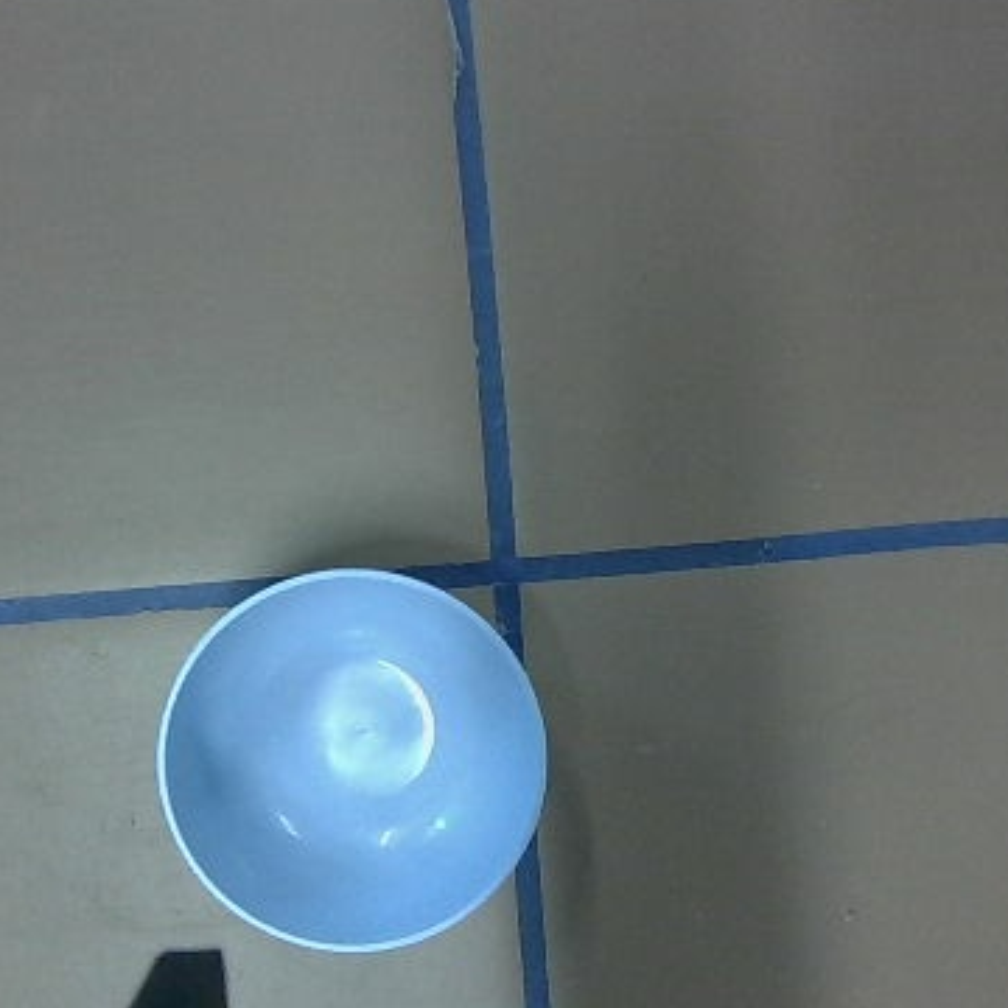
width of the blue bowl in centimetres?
13.5 centimetres wide.

